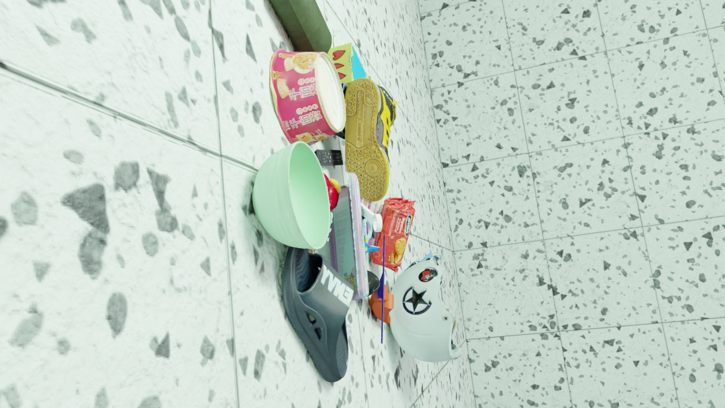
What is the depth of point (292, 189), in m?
0.686
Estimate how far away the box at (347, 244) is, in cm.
92.2
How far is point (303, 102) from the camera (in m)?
0.859
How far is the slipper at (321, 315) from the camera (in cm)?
80.8
